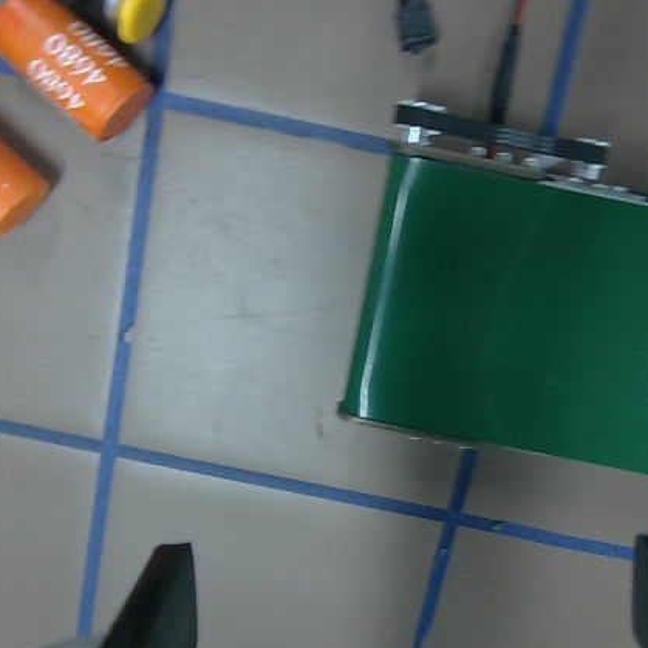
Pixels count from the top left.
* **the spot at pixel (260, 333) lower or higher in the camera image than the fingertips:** higher
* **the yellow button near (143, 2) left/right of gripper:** left
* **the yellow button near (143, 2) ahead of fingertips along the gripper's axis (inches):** 10.2
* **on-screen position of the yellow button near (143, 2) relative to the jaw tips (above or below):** above
